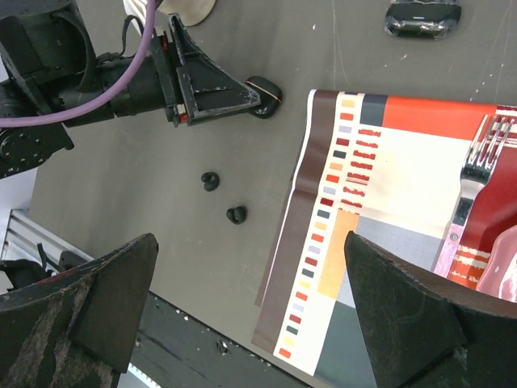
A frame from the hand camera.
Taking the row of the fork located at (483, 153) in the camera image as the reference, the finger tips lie below it.
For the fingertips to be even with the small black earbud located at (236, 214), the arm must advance 15.9 centimeters.
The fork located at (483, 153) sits 25.9 centimeters from the gripper's fingertips.
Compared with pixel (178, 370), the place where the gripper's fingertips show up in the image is higher.
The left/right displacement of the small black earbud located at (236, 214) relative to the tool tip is 2.4 centimeters to the left.
